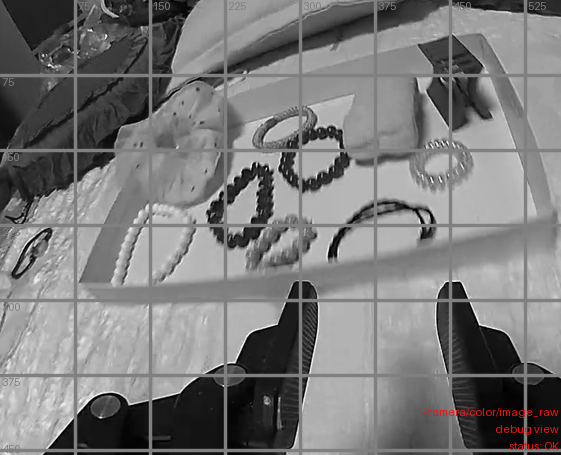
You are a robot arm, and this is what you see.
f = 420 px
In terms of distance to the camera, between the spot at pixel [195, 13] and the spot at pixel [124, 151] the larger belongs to the spot at pixel [195, 13].
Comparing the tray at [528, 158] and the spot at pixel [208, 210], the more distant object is the spot at pixel [208, 210].
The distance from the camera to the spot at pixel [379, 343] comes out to 21 centimeters.
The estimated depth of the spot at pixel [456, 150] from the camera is 26 centimeters.
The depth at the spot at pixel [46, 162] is 53 centimeters.
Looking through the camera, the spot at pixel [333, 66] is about 36 centimeters away.
